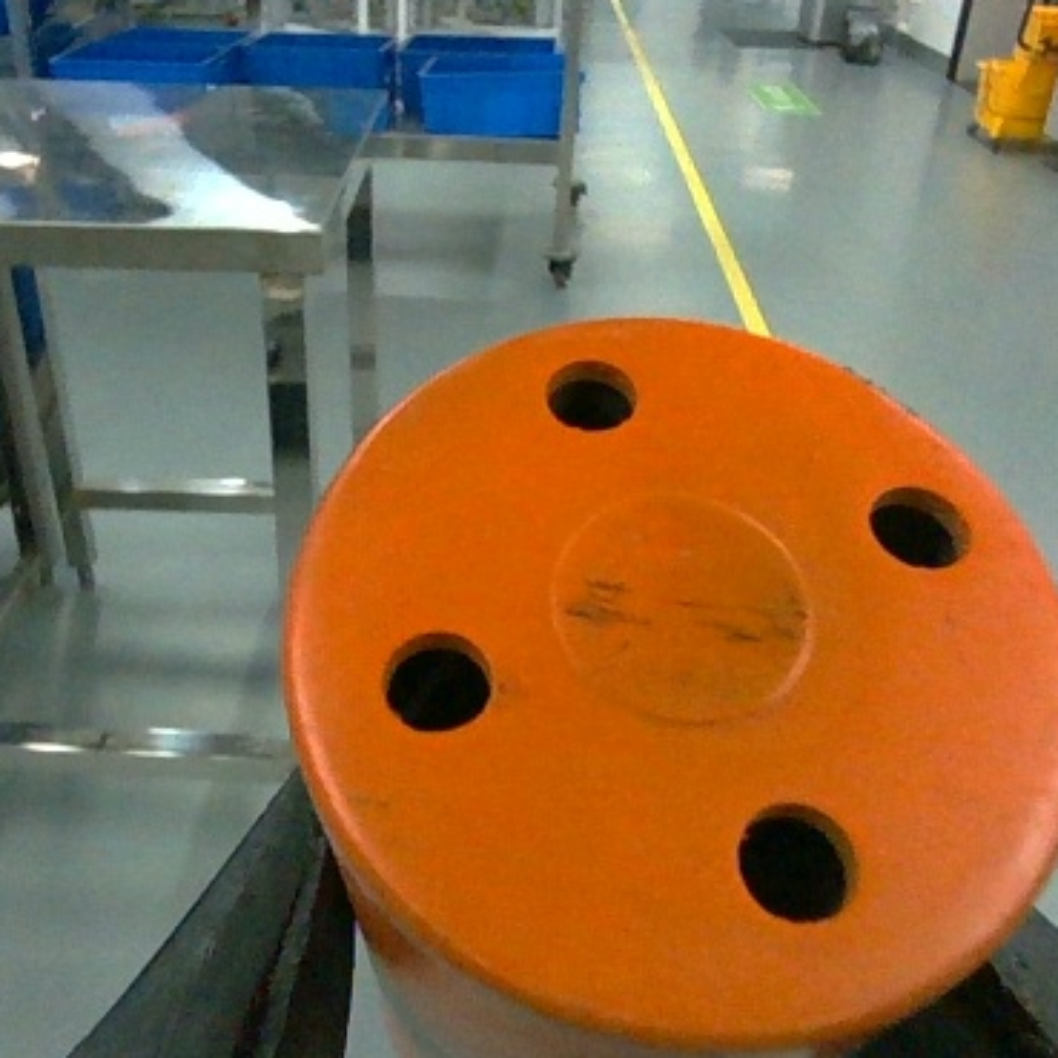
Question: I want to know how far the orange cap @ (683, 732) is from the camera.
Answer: 6.3 cm

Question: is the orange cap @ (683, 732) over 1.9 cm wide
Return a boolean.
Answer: true

